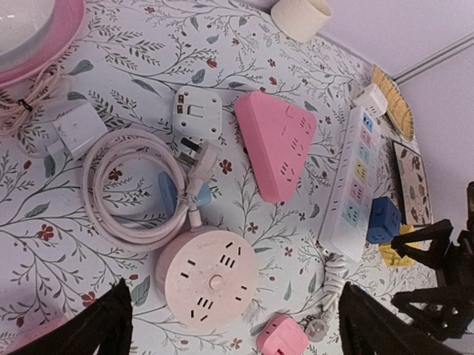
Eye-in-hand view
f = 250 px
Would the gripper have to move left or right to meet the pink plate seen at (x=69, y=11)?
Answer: left
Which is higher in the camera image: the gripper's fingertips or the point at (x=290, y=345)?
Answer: the gripper's fingertips
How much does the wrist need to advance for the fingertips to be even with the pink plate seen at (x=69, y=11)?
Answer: around 21.8 centimetres
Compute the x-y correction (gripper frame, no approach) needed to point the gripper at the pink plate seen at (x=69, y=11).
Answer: left: 20.2 centimetres, up: 17.3 centimetres
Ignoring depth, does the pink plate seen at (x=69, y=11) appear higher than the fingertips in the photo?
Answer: yes
